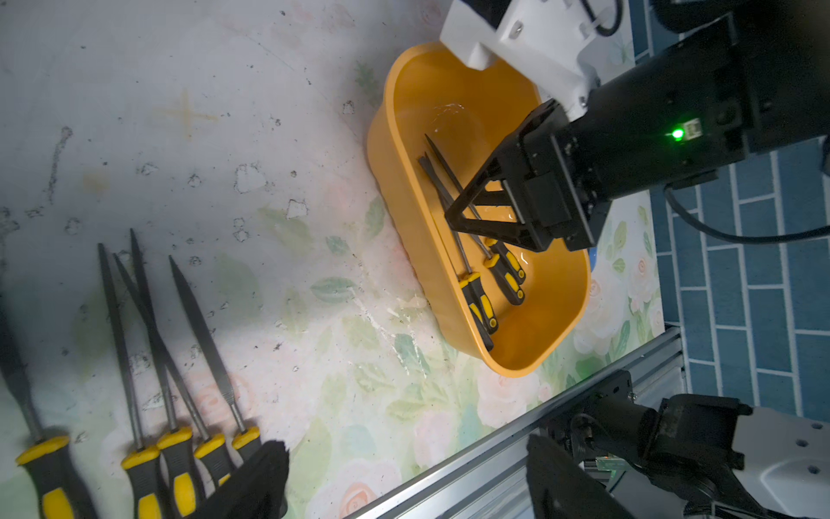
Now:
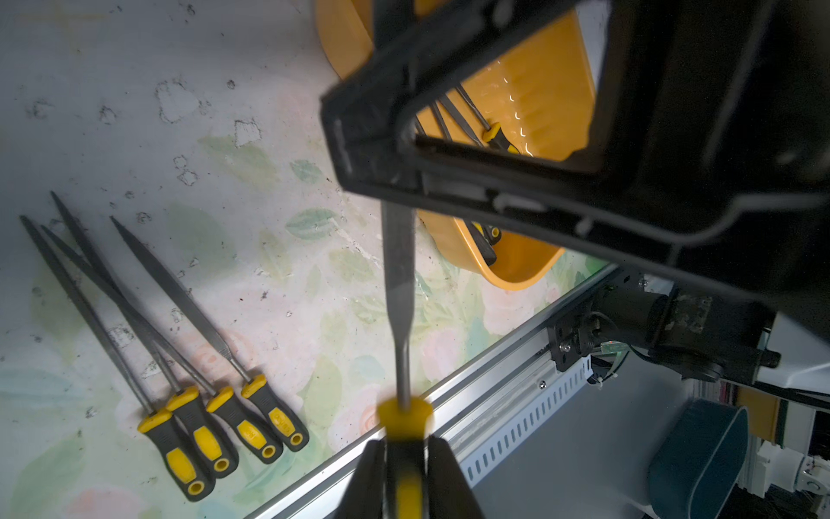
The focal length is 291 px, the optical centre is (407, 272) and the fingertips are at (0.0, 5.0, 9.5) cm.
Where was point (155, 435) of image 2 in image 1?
[136, 474]
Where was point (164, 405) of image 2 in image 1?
[154, 441]
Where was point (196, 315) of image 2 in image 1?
[212, 354]
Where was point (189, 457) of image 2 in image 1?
[161, 507]
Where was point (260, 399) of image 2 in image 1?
[249, 453]
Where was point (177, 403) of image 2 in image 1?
[168, 441]
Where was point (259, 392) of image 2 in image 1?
[250, 445]
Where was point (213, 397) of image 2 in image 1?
[204, 442]
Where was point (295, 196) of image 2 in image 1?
[324, 264]
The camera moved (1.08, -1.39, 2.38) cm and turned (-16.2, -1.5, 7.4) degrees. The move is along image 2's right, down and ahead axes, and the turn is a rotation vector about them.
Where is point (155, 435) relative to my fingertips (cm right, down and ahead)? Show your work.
In image 1: (136, 474)
Lens distortion: small, but non-square pixels can throw off triangulation
Depth ≈ 17.0 cm
Right of the camera ≈ -14.7 cm
Down from the camera ≈ 8.9 cm
From the fingertips = (right, down, depth) - fingertips = (-14.7, 8.9, 17.0) - (0.0, 5.0, 9.5) = (-14.7, 3.9, 7.5) cm
Between the fingers? no
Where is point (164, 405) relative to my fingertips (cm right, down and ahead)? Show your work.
In image 1: (154, 441)
Lens distortion: small, but non-square pixels can throw off triangulation
Depth ≈ 17.8 cm
Right of the camera ≈ -14.9 cm
Down from the camera ≈ 7.6 cm
From the fingertips = (right, down, depth) - fingertips = (-14.9, 7.6, 17.8) - (0.0, 5.0, 9.5) = (-14.9, 2.6, 8.3) cm
Between the fingers? no
